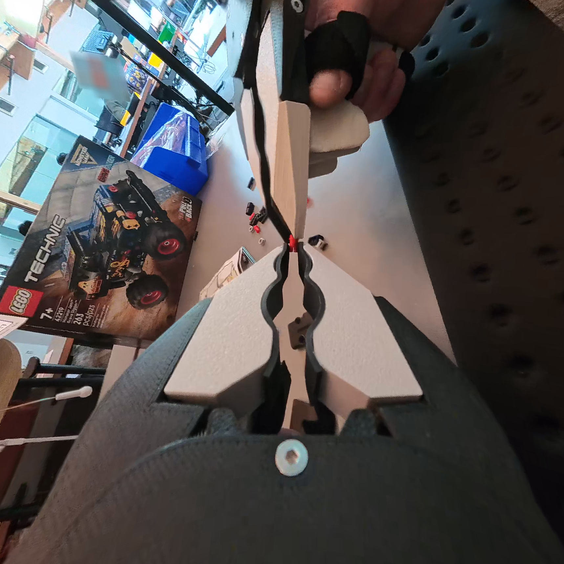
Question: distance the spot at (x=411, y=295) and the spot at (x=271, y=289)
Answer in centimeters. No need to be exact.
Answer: Around 11cm

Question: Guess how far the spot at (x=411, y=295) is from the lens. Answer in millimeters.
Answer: Around 164mm

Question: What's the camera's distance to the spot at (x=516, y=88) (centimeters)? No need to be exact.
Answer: Around 13cm

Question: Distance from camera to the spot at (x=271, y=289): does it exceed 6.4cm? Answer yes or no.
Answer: Yes

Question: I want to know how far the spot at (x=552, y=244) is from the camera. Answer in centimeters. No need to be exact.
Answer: Around 11cm

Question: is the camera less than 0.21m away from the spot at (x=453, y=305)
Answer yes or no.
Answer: Yes

